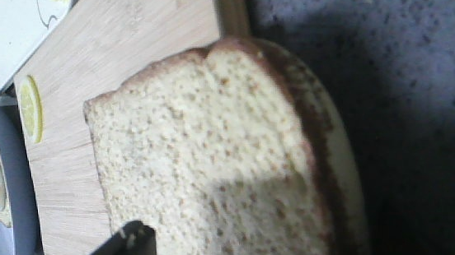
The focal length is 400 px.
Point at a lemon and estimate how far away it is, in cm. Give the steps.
Position in the image: (29, 95)
Opposite edges: (26, 78), (35, 142)
Size in pixels = sqrt((35 - 26)^2 + (142 - 78)^2) = 65 px
Physical size ≈ 5.4 cm
Distance from the camera = focal length * physical size / size in pixels = 400 * 5.4 / 65 = 33.2 cm
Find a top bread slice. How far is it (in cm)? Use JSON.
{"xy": [222, 150], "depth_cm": 12.6}
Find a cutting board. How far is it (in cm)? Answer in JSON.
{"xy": [159, 2], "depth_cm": 17.6}
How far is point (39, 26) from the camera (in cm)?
35.0
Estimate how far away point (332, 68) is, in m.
0.134
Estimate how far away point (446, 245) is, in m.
0.113
